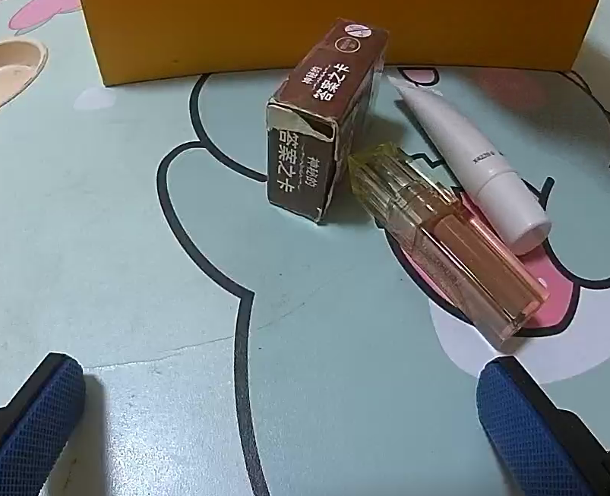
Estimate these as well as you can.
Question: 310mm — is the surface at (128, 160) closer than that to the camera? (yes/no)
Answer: yes

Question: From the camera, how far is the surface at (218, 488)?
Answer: about 101mm

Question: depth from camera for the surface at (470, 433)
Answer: about 111mm

